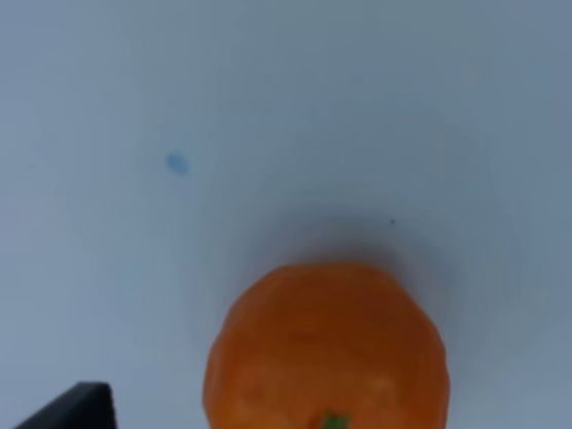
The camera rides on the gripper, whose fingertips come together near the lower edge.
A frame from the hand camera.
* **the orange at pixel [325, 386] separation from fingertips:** 4 cm
